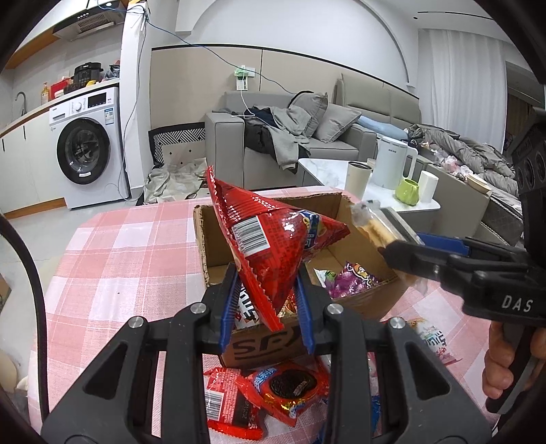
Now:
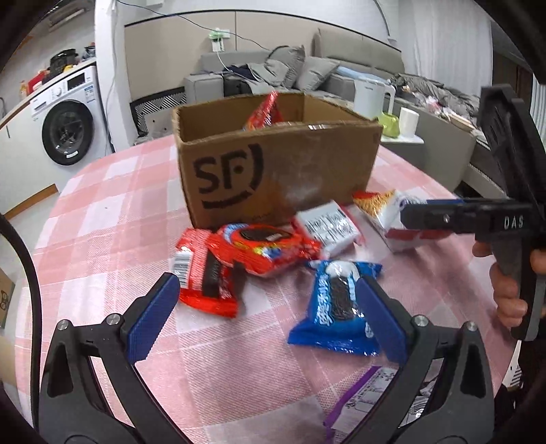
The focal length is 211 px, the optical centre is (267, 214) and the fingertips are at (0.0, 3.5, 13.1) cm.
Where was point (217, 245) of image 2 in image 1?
[246, 387]
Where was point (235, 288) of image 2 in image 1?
[260, 418]
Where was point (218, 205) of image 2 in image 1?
[250, 357]
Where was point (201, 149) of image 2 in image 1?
[244, 335]
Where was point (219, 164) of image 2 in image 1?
[258, 341]
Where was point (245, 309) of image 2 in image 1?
[267, 432]
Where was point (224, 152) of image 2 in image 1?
[266, 335]
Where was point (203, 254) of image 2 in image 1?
[233, 395]
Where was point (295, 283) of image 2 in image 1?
[312, 412]
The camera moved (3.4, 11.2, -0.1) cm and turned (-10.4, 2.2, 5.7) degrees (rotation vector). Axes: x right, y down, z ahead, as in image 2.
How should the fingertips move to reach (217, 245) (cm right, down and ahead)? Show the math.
Same point in image 1: (246, 387)
Lens distortion: too large to triangulate
Estimated depth ≈ 17.4 cm
Right of the camera = (x − centre x) × depth / focal length = (217 − 267) × 17.4 / 211 = -4.1 cm
Down from the camera = (y − centre y) × depth / focal length = (245 − 214) × 17.4 / 211 = 2.6 cm
Offset = (right, down, depth) − fingertips = (-4.1, 2.6, 17.4) − (0.0, 3.5, 13.1) = (-4.1, -0.9, 4.3) cm
Between the fingers? no
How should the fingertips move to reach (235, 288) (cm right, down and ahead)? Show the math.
Same point in image 1: (260, 418)
Lens distortion: too large to triangulate
Estimated depth ≈ 17.2 cm
Right of the camera ≈ -2.7 cm
Down from the camera ≈ 6.3 cm
Offset = (right, down, depth) − fingertips = (-2.7, 6.3, 17.2) − (0.0, 3.5, 13.1) = (-2.7, 2.8, 4.1) cm
Between the fingers? no
